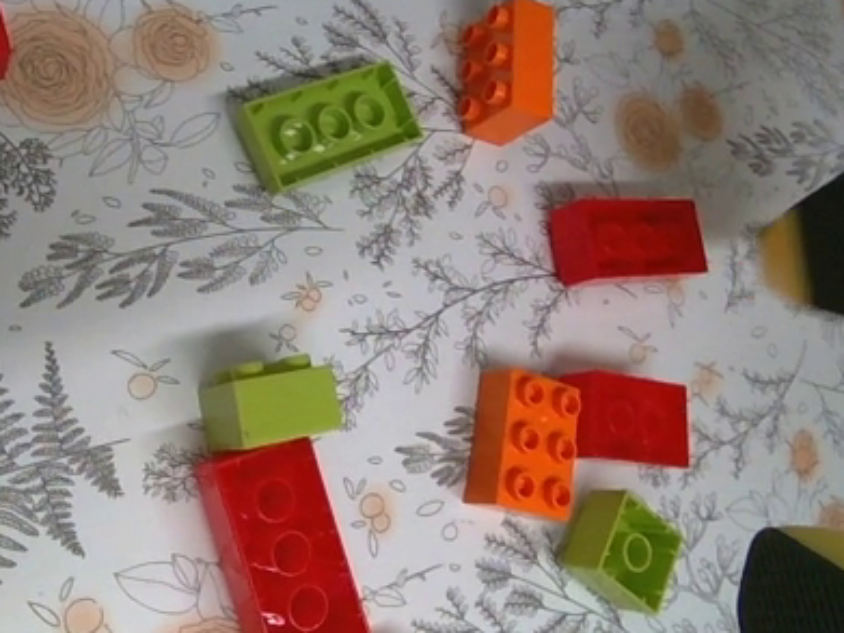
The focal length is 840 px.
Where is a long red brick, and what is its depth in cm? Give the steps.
Location: (288, 556)
Opposite edges: (227, 576), (341, 542)
Apparent size = sqrt((341 - 227)**2 + (576 - 542)**2) = 119 px
Physical size ~ 3.4 cm
Depth = focal length * physical size / apparent size = 840 * 3.4 / 119 = 24.0 cm
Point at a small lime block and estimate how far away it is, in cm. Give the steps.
Location: (268, 398)
Opposite edges: (201, 416), (336, 389)
Apparent size = sqrt((336 - 201)**2 + (416 - 389)**2) = 138 px
Physical size ~ 4.3 cm
Depth = focal length * physical size / apparent size = 840 * 4.3 / 138 = 26.2 cm
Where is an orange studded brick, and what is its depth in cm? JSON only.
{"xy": [523, 441], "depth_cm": 28.6}
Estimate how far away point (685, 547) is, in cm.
33.7
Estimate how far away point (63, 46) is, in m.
0.269
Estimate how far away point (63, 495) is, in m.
0.240
